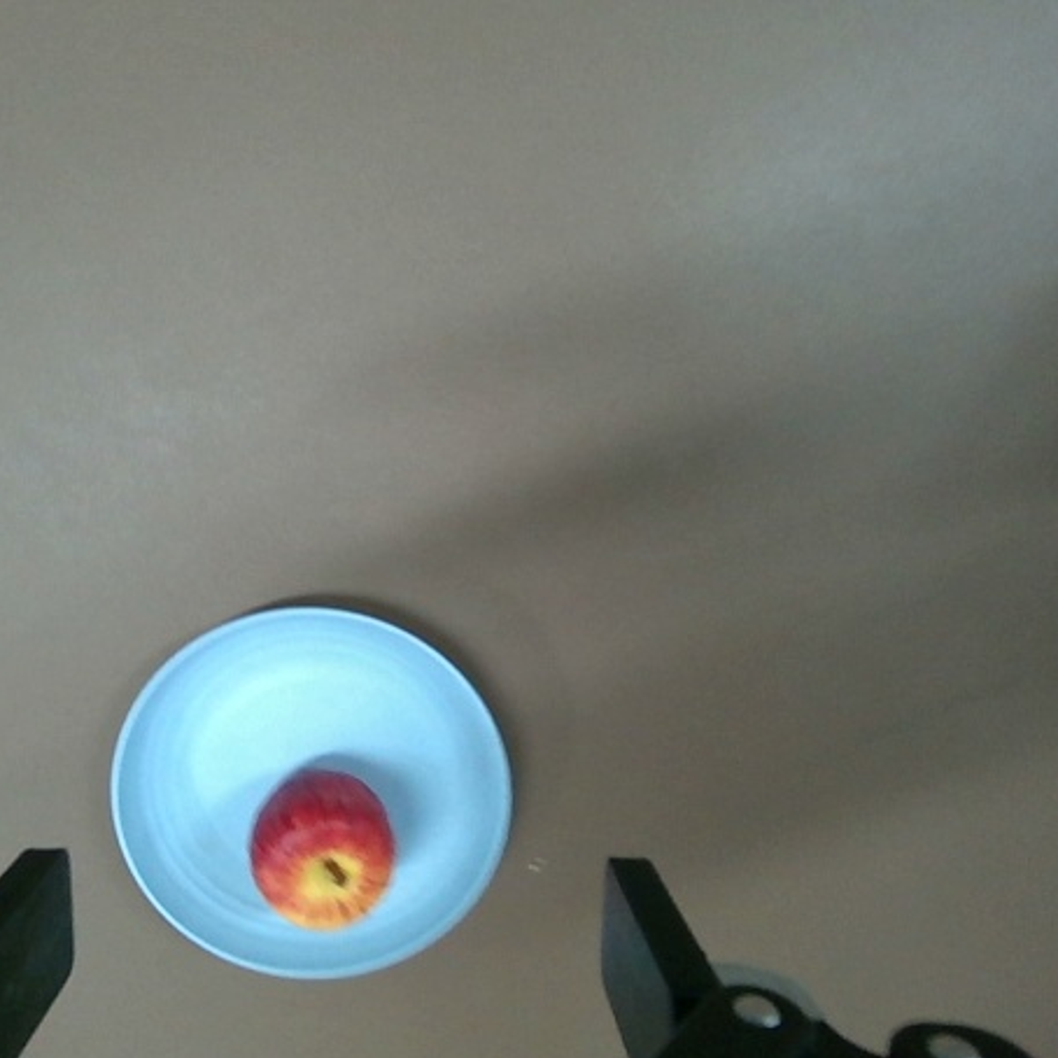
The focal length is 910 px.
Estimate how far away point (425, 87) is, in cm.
41.5
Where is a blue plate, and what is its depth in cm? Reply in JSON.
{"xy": [229, 746], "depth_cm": 46.8}
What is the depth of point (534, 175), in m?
0.423
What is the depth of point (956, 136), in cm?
42.2
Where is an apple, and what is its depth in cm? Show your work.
Pixel: (322, 851)
Opposite edges: (270, 904), (376, 799)
Size in the image = sqrt((376 - 270)^2 + (904 - 799)^2) = 149 px
Physical size: about 6.8 cm
Distance from the camera = focal length * physical size / size in the image = 910 * 6.8 / 149 = 41.5 cm
